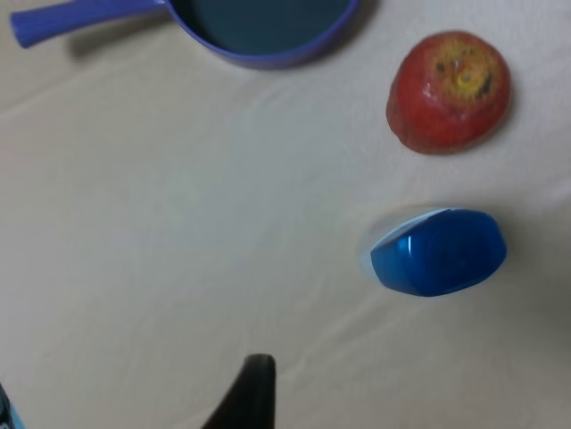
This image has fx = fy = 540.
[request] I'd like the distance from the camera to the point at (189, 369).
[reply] 40.9 centimetres
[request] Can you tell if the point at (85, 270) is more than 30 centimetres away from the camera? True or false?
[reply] true
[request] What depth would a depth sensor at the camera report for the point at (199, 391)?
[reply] 40.9 centimetres
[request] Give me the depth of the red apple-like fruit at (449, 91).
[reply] 31.9 centimetres
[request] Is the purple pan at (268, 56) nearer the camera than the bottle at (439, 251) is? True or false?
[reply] false
